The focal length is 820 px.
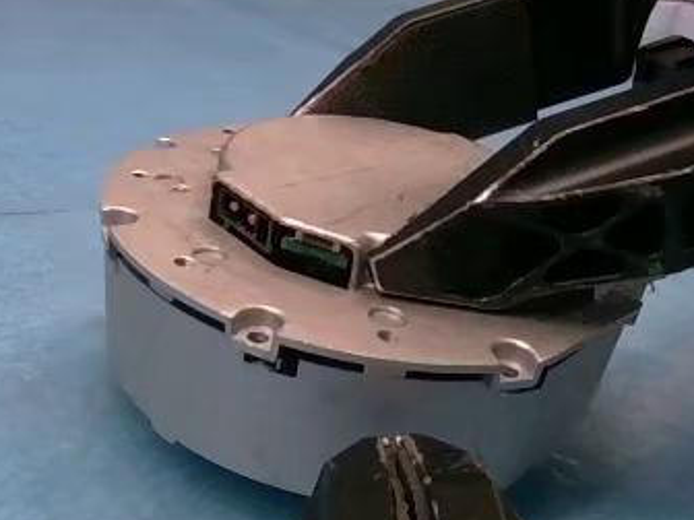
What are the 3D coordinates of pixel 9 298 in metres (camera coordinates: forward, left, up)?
(0.173, 0.073, -0.008)

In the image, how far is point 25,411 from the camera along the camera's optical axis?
0.14m

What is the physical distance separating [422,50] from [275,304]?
6.9 centimetres

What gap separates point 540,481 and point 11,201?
156mm

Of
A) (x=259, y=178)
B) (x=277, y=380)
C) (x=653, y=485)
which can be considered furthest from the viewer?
(x=653, y=485)

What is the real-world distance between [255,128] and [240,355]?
54 mm

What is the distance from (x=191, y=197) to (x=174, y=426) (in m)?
0.04

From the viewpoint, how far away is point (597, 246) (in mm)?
111

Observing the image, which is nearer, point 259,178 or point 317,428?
point 317,428

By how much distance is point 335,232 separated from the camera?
0.380ft

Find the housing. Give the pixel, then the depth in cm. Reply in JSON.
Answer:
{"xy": [275, 399], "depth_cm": 10.9}

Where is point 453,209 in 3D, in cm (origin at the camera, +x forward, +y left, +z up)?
(10.8, -1.4, 0.6)

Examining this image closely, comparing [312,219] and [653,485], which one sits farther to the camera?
[653,485]

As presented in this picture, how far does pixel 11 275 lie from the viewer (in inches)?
7.18

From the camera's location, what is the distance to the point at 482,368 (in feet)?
0.35

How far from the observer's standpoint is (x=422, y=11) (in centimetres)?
15.9

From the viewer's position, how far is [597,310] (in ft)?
0.40

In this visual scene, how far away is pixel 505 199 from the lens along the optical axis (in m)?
0.11
